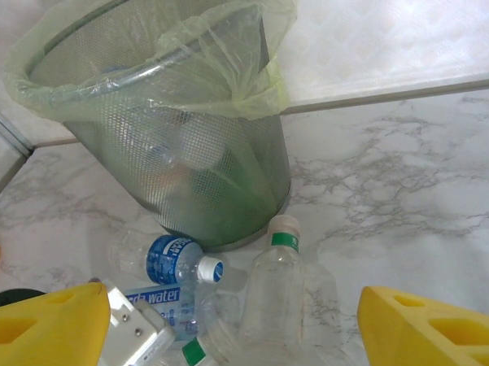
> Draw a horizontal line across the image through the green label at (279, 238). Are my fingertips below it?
yes
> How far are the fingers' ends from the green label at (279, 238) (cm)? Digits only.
29.5
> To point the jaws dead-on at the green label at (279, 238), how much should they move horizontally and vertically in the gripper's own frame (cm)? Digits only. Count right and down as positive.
5.3, 15.2
